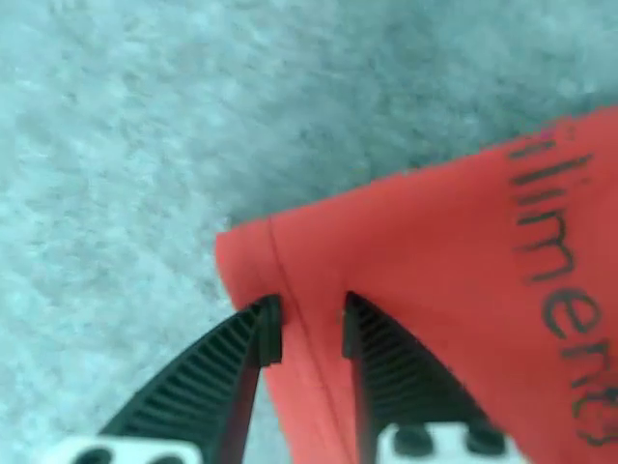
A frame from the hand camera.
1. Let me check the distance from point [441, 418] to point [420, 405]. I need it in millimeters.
5 mm
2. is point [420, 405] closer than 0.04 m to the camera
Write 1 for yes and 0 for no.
0
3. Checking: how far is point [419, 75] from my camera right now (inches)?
4.7 in
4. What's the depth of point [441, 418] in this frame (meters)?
0.082 m
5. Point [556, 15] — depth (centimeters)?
11.2 cm
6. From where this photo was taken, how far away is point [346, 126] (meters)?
0.123 m
